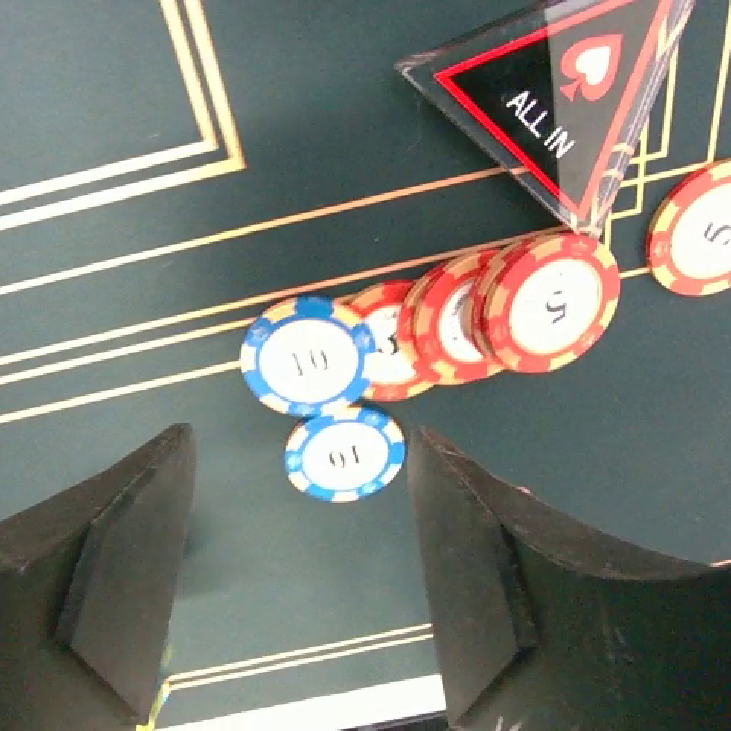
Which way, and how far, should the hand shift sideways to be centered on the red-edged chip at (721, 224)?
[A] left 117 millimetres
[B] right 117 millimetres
B
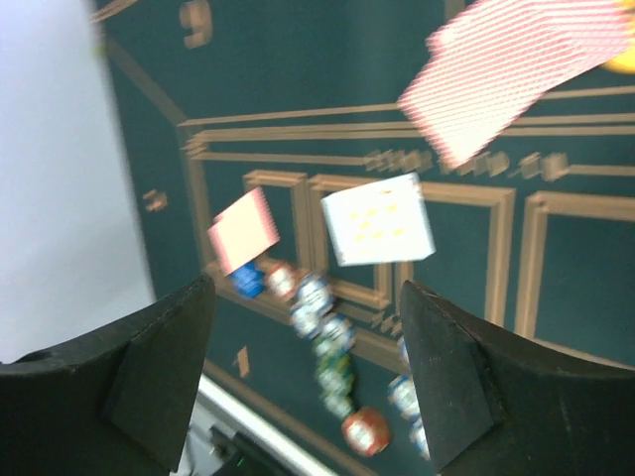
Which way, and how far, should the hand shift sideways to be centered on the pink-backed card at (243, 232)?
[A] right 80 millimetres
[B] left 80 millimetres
B
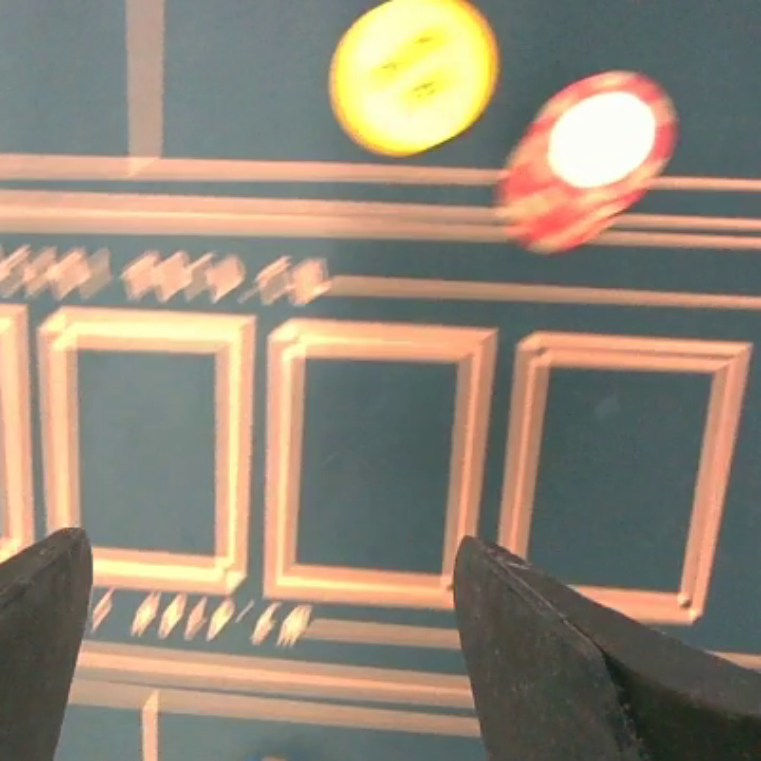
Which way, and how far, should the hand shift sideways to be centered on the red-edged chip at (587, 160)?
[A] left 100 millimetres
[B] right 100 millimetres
B
